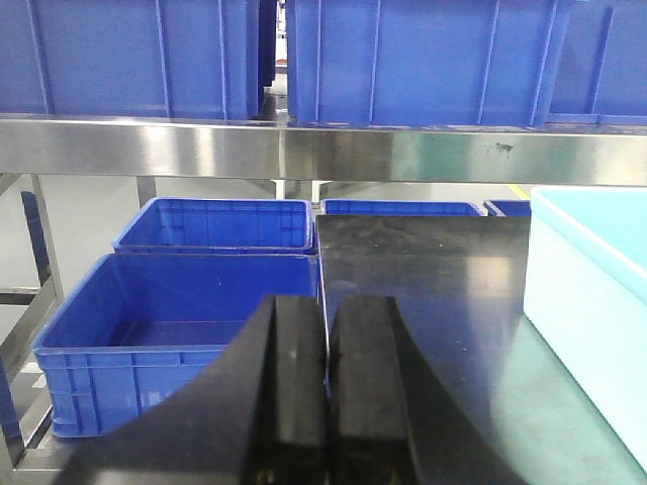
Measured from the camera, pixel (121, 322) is 108 cm away.
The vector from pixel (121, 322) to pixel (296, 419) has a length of 110 cm.
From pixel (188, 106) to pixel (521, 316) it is 42 cm.
